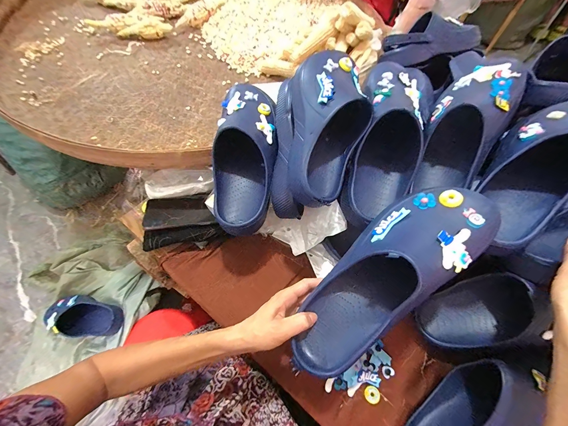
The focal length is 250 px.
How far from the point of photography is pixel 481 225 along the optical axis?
0.943 ft

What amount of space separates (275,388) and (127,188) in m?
0.580

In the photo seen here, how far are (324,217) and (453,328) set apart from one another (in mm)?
294

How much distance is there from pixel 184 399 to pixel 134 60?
3.041 ft

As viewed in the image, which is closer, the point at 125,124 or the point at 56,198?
the point at 125,124

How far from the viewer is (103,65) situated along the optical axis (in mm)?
778

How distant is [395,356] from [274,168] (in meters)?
0.402

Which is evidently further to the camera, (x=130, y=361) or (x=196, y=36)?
(x=196, y=36)

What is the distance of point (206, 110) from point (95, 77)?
384 mm

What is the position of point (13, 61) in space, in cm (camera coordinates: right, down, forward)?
(-86.7, -48.5, 80.0)

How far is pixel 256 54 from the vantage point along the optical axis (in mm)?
796

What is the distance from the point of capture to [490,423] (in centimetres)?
32.5

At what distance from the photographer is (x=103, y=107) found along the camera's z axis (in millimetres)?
689

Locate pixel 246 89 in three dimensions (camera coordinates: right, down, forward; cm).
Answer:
(-7.1, -23.6, 47.8)

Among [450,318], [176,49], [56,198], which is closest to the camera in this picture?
[450,318]

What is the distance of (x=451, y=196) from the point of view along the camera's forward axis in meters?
0.307

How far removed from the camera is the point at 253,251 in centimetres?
53.7

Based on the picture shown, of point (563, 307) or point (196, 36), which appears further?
point (196, 36)

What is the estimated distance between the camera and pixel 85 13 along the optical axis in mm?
966

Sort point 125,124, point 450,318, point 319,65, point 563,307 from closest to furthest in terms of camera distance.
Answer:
point 563,307 < point 319,65 < point 450,318 < point 125,124

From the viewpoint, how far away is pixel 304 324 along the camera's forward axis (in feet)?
1.004

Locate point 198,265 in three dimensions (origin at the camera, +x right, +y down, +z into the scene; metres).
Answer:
(-0.180, 0.110, 0.521)

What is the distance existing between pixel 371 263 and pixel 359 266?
0.64 inches
